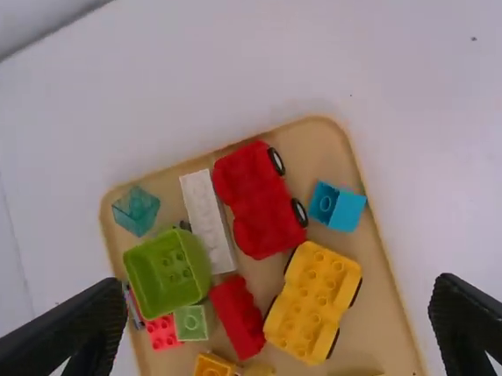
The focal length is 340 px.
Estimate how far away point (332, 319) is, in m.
0.276
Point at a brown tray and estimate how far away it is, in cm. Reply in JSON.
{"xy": [376, 343], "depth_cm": 29.1}
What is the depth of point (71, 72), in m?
0.386
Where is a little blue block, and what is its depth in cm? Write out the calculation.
Position in the image: (336, 207)
Edge pixels: (312, 200), (360, 216)
Apparent size = √((360 - 312)² + (216 - 200)²) = 51 px
True size ≈ 4.3 cm
Distance = focal length · true size / apparent size = 340 · 4.3 / 51 = 28.7 cm
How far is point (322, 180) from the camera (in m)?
0.303
